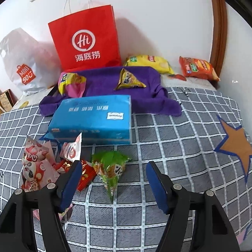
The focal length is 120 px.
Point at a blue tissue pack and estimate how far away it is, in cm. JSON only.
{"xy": [91, 118], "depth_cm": 19.7}
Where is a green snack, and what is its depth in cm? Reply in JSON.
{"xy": [111, 166], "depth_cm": 14.7}
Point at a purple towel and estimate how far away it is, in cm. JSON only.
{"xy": [107, 85], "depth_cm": 35.8}
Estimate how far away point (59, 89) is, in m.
0.32
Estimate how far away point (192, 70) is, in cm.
35.2
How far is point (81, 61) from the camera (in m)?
0.37
